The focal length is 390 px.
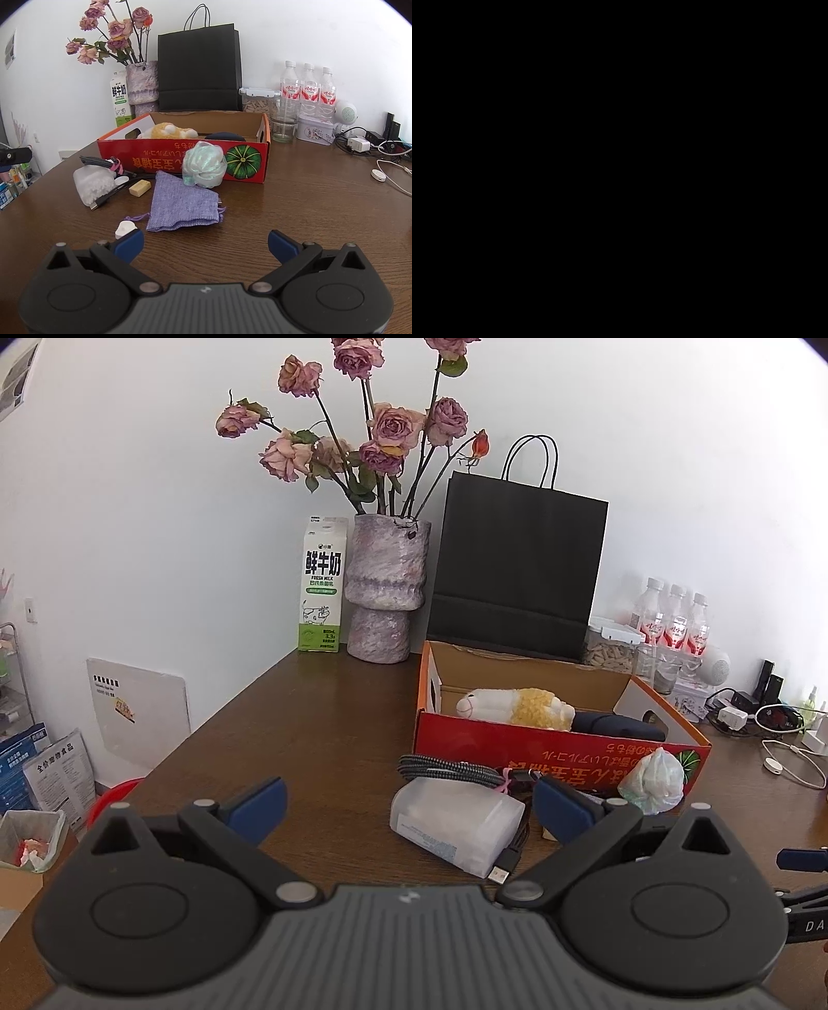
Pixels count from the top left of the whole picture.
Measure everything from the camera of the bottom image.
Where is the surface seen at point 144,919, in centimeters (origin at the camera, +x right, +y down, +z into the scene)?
(-4.3, 3.8, 4.2)

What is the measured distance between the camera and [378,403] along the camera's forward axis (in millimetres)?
397

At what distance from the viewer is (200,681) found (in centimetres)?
81.9

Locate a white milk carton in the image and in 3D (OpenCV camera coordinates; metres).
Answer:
(322,591), at (-0.146, -0.152, 0.613)

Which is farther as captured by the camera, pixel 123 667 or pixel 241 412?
pixel 123 667

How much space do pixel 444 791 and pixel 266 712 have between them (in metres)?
0.258

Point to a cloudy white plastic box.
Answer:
(456,824)

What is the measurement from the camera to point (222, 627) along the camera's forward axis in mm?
762

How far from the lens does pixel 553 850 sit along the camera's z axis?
27.7 cm

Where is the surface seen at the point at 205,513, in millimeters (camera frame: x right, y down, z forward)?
(-434, -361, 675)

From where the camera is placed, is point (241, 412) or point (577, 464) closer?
point (241, 412)

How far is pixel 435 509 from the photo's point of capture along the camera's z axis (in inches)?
24.73

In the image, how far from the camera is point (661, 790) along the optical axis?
0.920 feet

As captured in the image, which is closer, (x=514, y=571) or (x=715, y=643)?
(x=514, y=571)

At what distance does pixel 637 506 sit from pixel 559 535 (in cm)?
23.3

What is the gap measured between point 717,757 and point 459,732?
17.70 inches

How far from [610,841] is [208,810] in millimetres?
100

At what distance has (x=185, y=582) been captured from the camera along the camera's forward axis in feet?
2.409

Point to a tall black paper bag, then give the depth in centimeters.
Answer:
(521, 566), 55.5 centimeters

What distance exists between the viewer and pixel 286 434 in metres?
0.416
